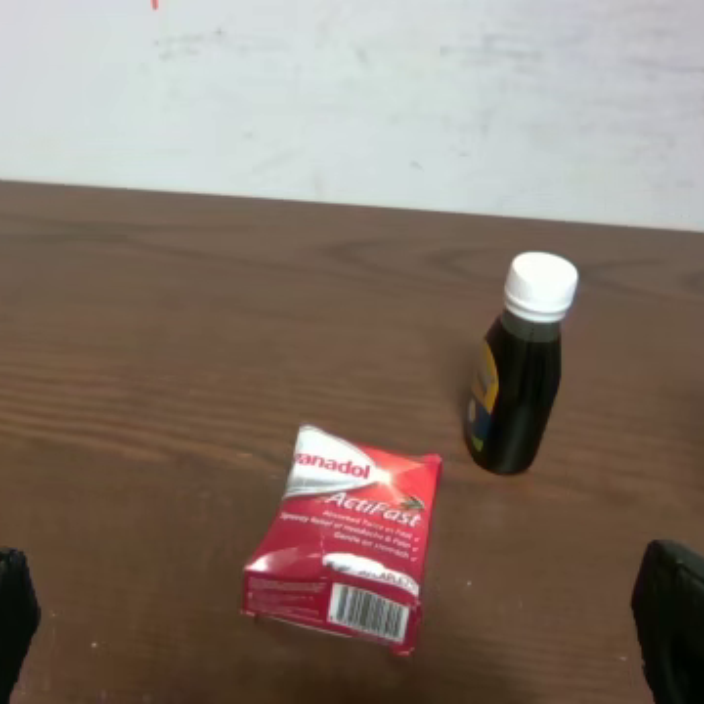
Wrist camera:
Does the bottle sit right of your fingertips? True or false?
Answer: true
To get to the bottle, must the red Panadol packet move right or left in the picture?
Answer: right
Tell me whether the bottle needs to go down or up in the image to reach the red Panadol packet.
Answer: down
